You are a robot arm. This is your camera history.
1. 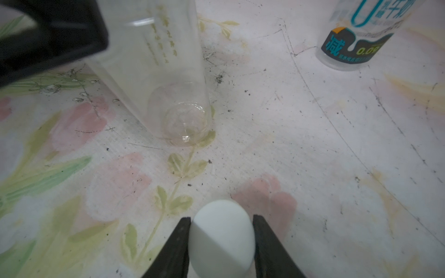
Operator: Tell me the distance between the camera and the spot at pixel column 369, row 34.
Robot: 16.1 cm
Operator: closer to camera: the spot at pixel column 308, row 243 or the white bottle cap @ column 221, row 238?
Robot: The white bottle cap @ column 221, row 238
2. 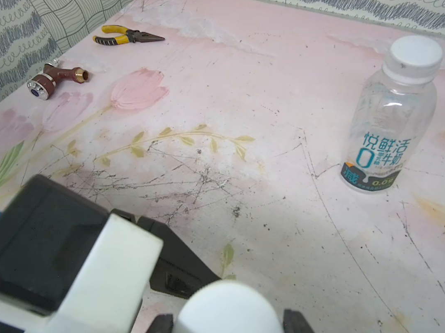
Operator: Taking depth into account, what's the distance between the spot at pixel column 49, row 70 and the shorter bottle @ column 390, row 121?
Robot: 59.2 cm
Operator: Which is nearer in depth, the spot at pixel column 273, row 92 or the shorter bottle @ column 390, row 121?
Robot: The shorter bottle @ column 390, row 121
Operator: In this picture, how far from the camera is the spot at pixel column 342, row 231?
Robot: 31.9 cm
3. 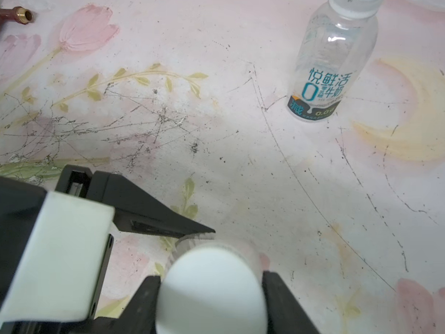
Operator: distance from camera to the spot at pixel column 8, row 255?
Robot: 6.0 cm
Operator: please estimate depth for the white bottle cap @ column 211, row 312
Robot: 9.0 cm
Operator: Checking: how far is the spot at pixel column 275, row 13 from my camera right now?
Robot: 40.2 cm
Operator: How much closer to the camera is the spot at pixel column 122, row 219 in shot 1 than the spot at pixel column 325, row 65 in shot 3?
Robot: 9.5 cm
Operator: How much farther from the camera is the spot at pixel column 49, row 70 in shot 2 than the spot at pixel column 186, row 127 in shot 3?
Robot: 20.8 cm
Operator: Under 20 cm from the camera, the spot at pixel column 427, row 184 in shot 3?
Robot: Nope
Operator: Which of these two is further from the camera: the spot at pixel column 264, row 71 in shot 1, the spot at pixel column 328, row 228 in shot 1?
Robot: The spot at pixel column 264, row 71 in shot 1
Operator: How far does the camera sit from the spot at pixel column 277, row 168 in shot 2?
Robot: 37.8 cm
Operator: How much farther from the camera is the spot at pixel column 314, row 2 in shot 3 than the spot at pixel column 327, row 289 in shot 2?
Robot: 11.7 cm
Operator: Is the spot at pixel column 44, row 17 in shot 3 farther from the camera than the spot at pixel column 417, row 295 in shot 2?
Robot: Yep
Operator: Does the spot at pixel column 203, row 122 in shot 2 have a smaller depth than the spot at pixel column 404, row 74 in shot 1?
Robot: Nope
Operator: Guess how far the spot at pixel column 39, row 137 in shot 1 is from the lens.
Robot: 18.1 cm
